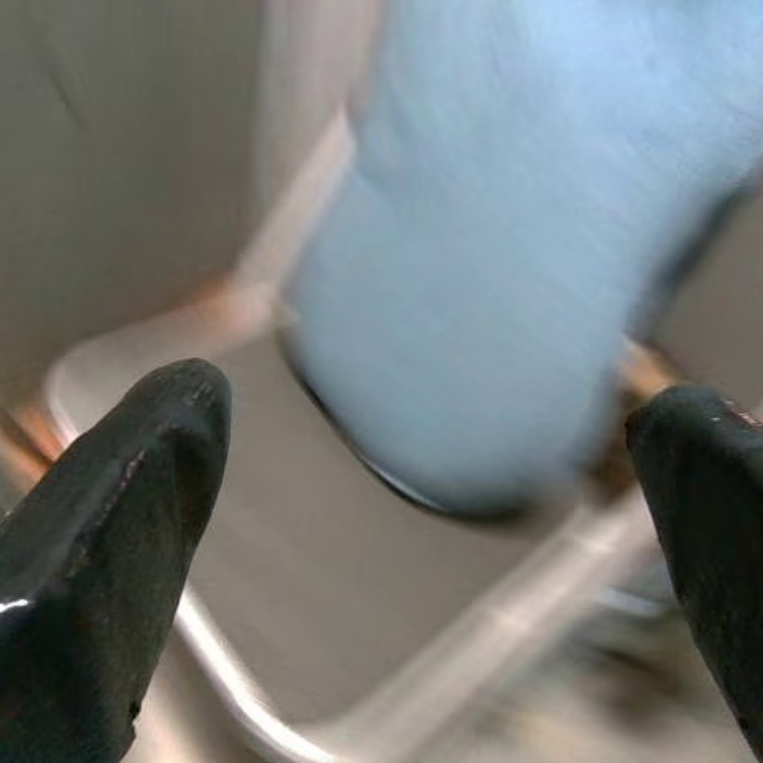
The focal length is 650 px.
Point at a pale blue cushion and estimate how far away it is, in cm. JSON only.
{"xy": [561, 221], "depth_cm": 40.5}
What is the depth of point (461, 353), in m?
0.452
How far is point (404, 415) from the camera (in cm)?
48.4
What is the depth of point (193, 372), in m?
0.093
